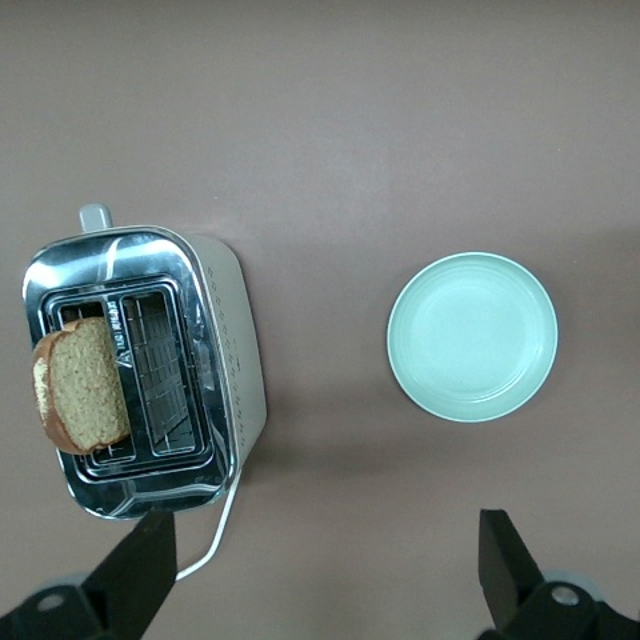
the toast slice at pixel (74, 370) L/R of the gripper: Left.
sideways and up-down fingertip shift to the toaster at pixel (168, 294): 15 centimetres left / 7 centimetres up.
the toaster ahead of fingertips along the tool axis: 27 centimetres.
